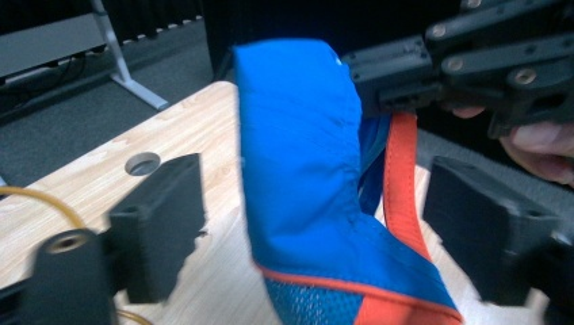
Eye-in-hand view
So how far away from us is pixel (201, 240) in this picture in centimeters? Use a full sentence.
Answer:
The estimated depth of pixel (201, 240) from the camera is 35.0 cm.
How far apart are pixel (470, 299) and pixel (433, 203) in real space, point to point in centimeters? Tell me briefly.
Answer:
The Euclidean distance from pixel (470, 299) to pixel (433, 203) measures 28.5 cm.
Give the depth of pixel (433, 203) relative to the camera. Answer in centimeters. Tell me briefly.
Answer:
Pixel (433, 203) sits 9.5 cm from the camera.
Farther one, pixel (39, 57) or pixel (557, 49)? Tell me briefly.
Answer:
For pixel (39, 57) versus pixel (557, 49), the deeper object is pixel (39, 57).
From the camera's point of view, which is nearer: pixel (131, 125) or pixel (470, 299)? Use a full sentence.
Answer:
In this photo, of pixel (131, 125) and pixel (470, 299), the one closer to the camera is pixel (470, 299).
